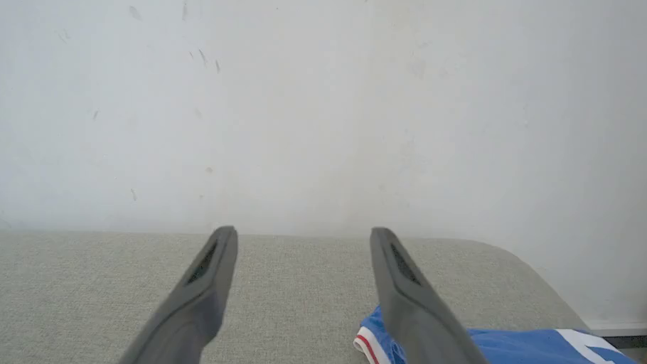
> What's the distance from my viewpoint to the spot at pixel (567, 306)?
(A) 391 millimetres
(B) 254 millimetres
A
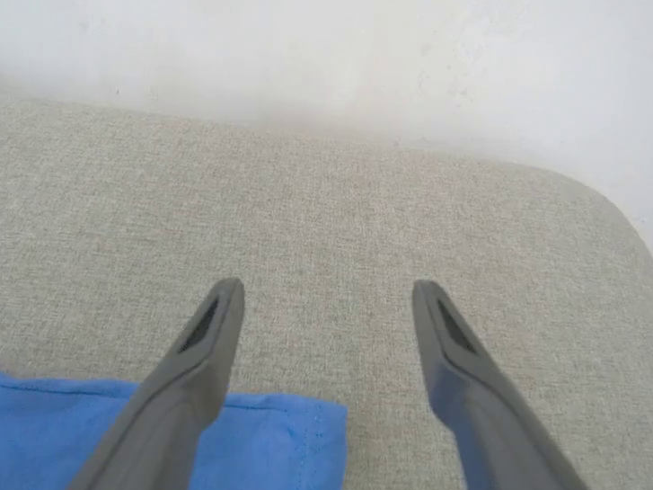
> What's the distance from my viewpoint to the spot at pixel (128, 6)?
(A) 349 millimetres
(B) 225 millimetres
A
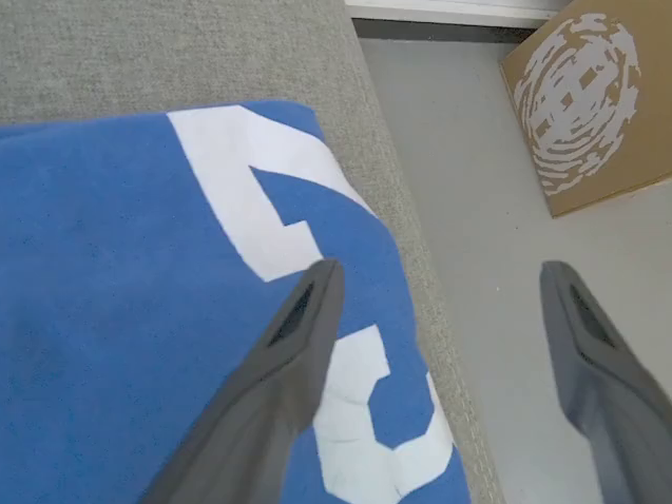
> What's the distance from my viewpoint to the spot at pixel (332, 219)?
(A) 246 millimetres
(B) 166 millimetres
B
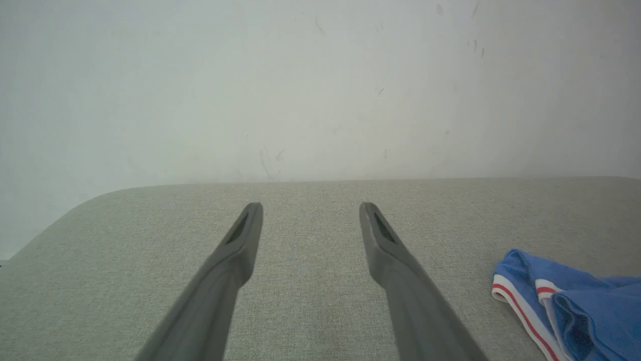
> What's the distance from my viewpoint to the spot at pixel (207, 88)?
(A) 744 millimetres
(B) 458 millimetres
B
